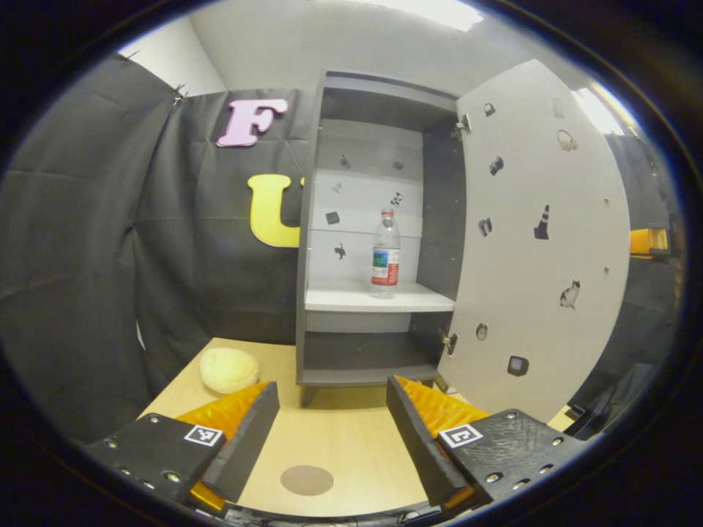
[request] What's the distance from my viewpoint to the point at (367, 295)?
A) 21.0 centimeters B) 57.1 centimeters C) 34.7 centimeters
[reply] B) 57.1 centimeters
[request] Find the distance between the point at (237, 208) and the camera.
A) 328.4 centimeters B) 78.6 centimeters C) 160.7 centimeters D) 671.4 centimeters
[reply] B) 78.6 centimeters
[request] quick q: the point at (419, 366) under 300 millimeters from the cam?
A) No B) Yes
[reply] A) No
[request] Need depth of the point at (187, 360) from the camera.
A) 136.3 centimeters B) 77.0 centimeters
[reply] B) 77.0 centimeters
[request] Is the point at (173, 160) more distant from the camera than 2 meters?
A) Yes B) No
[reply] B) No
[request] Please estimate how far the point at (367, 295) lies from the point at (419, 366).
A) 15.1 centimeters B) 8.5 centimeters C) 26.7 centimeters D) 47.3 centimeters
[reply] C) 26.7 centimeters
